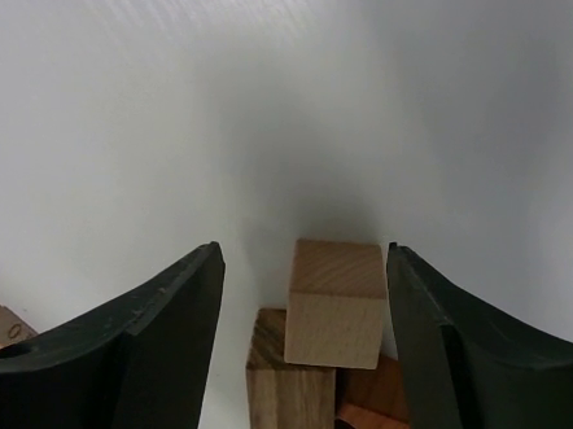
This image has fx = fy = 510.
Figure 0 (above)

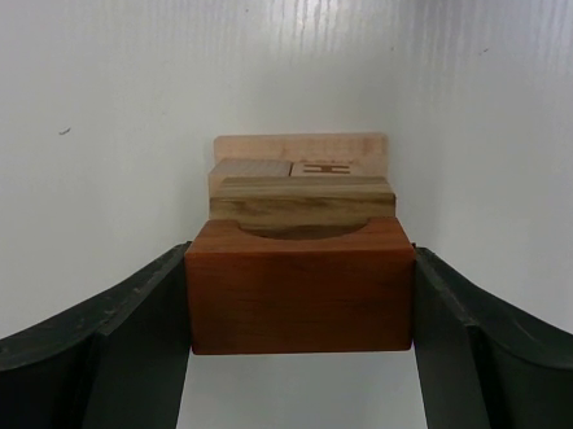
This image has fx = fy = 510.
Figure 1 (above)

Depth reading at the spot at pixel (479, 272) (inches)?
9 inches
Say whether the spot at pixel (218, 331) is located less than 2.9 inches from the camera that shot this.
no
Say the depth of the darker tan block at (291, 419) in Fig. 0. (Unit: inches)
7 inches
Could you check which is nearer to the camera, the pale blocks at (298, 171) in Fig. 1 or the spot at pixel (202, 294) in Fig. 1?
the spot at pixel (202, 294) in Fig. 1
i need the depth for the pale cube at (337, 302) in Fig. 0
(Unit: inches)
6 inches
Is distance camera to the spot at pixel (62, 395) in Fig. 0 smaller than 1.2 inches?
no
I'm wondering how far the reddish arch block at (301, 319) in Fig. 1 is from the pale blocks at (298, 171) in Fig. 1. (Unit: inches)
3 inches
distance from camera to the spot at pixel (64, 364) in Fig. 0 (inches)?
3 inches
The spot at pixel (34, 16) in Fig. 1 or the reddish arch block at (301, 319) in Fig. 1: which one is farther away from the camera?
the spot at pixel (34, 16) in Fig. 1
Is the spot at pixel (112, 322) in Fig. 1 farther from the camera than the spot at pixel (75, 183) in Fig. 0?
no
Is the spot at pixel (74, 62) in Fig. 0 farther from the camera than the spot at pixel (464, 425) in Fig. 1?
yes
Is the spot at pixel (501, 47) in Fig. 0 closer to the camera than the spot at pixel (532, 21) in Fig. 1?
yes
